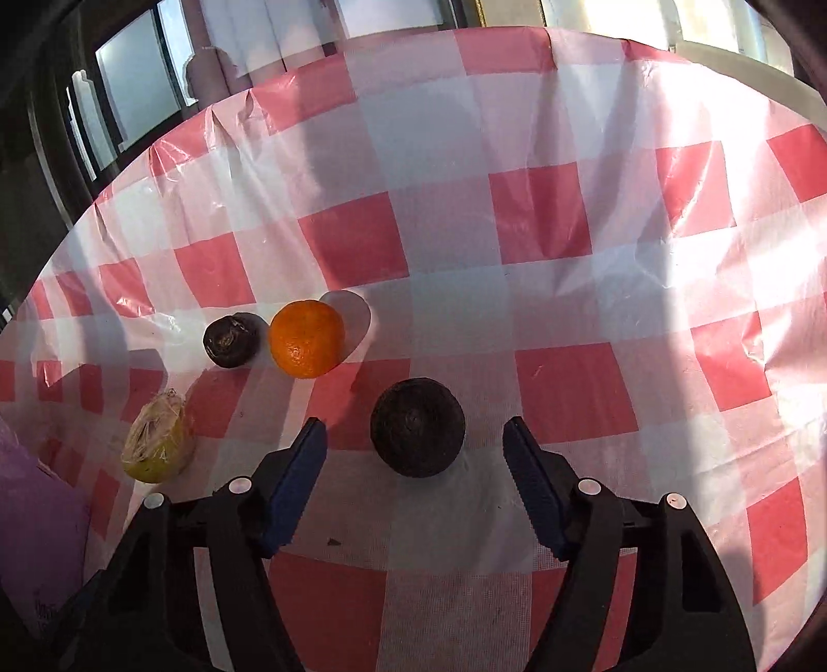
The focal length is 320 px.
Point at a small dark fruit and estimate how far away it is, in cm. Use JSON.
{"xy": [417, 421], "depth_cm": 12.0}
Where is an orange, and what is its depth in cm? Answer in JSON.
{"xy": [305, 334], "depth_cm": 15.9}
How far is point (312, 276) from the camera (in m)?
0.194
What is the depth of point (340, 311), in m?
0.200
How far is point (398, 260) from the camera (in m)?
0.188
